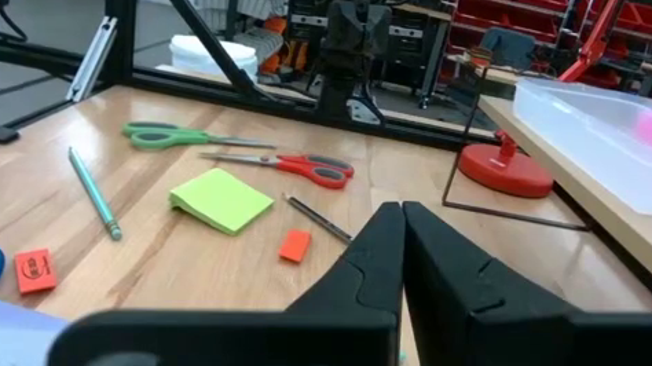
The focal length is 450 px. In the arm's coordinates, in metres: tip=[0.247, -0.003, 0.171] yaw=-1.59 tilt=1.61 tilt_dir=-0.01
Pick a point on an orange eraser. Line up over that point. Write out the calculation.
Orange eraser: at (33, 268)
Where the gripper would land: below the image
Gap right in the image ~ -0.204 m
Gap up in the image ~ 0.167 m
Image right, in the arm's axes = (cos(yaw), sin(yaw)) = (cos(-1.59), sin(-1.59)) = (-0.019, -1.000)
Image up, in the arm's axes = (-sin(yaw), cos(yaw)) = (1.000, -0.019)
Move = gap right * image right + gap up * image up = -0.204 * (-0.019, -1.000) + 0.167 * (1.000, -0.019) = (0.171, 0.201) m
Goal = tip + move = (0.247, -0.003) + (0.171, 0.201) = (0.418, 0.198) m
Length of the move = sqrt(0.171**2 + 0.201**2) = 0.264 m
Lined up already (within 0.02 m)? 0.264 >= 0.02, so no
